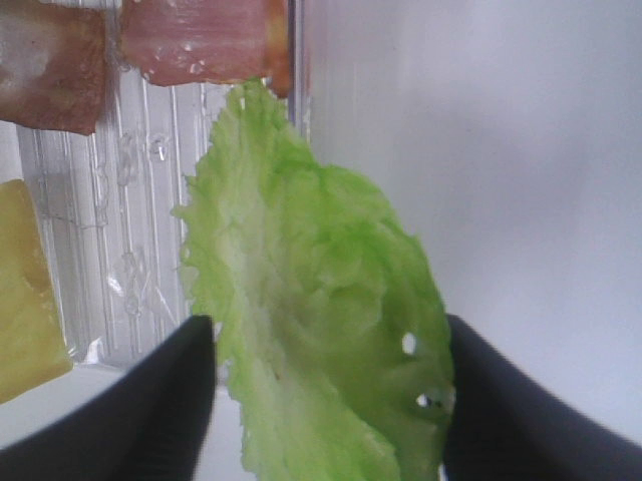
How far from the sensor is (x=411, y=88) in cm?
15.3

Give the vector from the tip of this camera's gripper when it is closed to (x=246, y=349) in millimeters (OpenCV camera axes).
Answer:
(-21, 4, 20)

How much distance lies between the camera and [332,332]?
0.107m

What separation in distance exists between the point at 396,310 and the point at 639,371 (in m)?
0.107

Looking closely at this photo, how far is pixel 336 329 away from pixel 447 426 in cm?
2.9

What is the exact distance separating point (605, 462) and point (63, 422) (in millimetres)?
73

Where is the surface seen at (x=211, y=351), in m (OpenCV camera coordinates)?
(-0.025, 0.029, 0.113)

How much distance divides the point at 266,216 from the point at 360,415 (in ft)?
0.163

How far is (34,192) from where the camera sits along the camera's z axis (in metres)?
0.194

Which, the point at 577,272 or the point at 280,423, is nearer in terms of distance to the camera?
the point at 280,423

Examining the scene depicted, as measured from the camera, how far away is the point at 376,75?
15.5 cm

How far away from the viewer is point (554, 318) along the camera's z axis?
16.1 cm

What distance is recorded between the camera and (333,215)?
10.4 cm

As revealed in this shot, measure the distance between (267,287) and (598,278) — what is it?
0.336ft

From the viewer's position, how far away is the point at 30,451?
0.064 m

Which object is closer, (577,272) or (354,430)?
(354,430)

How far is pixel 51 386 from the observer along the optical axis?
22.0 centimetres

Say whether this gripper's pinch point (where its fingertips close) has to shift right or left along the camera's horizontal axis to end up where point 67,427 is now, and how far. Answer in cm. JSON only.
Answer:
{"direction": "left", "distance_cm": 3.6}

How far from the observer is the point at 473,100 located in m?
0.150

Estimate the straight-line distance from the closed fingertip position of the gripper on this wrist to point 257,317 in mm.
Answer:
21

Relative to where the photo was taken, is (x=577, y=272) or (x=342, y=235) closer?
(x=342, y=235)

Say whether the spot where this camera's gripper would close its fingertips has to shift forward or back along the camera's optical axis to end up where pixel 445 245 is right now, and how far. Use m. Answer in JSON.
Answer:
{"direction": "forward", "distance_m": 0.043}

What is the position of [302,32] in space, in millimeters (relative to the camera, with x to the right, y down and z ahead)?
(-6, -59, 157)

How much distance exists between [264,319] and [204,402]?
0.026 meters

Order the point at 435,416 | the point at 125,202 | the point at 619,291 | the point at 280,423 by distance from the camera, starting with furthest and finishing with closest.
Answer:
the point at 125,202 > the point at 619,291 > the point at 280,423 > the point at 435,416

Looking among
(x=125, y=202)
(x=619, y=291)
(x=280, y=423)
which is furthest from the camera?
(x=125, y=202)

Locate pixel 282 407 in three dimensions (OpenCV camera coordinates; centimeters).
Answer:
(-1.0, 4.8, 12.9)
